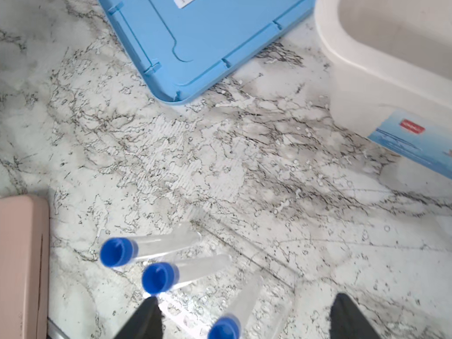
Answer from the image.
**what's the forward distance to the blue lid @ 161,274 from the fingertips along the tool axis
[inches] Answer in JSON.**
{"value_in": 2.2}

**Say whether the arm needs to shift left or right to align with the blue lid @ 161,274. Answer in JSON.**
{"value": "left"}

